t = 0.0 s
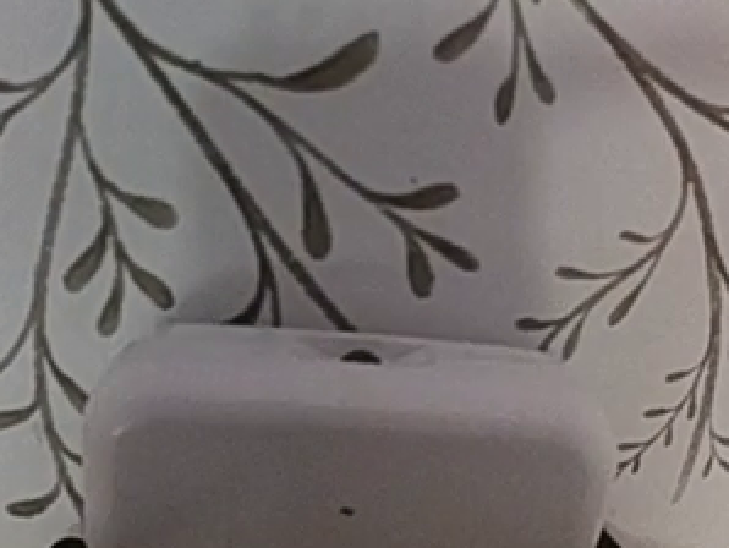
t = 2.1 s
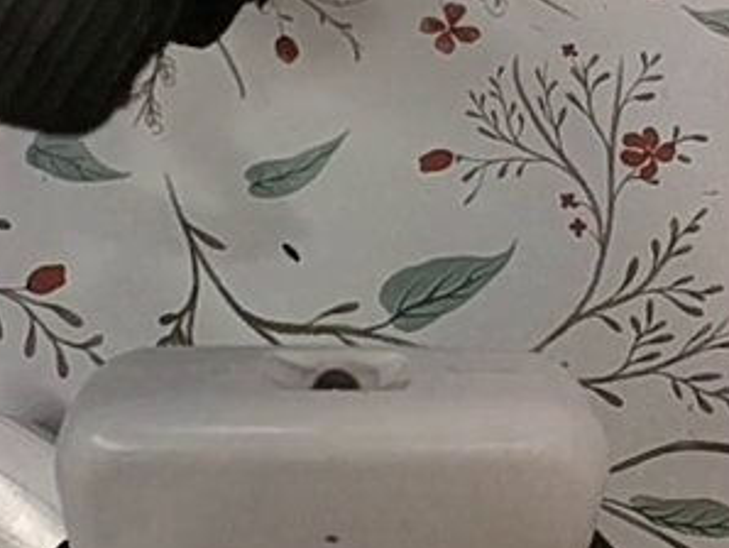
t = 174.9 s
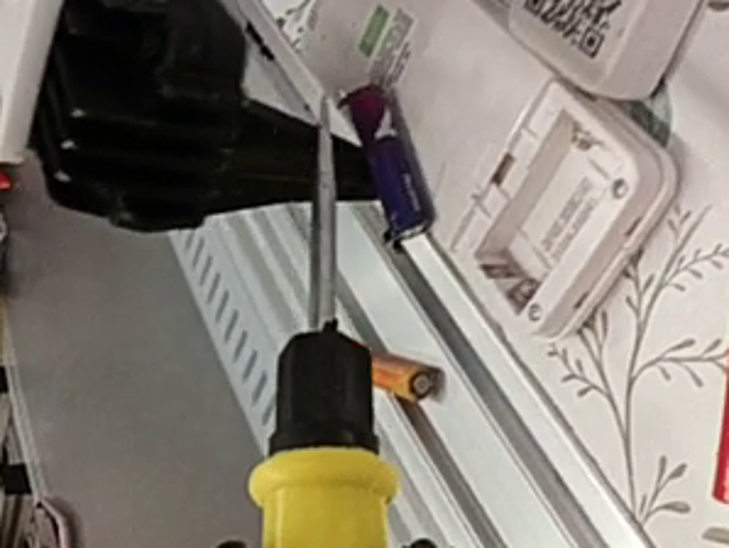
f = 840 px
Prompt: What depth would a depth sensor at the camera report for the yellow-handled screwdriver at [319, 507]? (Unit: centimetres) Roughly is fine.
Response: 10 cm.

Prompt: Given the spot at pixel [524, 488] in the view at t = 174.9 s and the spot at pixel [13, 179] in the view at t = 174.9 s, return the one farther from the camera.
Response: The spot at pixel [13, 179] in the view at t = 174.9 s.

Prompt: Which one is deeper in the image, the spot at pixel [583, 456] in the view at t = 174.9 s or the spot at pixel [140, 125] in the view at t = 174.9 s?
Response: The spot at pixel [583, 456] in the view at t = 174.9 s.

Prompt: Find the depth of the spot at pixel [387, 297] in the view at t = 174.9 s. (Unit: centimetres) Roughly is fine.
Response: 26 cm.

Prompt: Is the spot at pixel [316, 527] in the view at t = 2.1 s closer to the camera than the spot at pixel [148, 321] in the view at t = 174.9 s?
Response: Yes.

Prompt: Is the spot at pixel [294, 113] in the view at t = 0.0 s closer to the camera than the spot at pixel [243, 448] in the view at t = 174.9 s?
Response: Yes.

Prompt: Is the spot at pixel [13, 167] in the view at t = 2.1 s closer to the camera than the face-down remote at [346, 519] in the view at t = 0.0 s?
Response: No.

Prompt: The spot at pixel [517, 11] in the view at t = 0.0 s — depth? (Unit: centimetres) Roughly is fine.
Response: 8 cm.

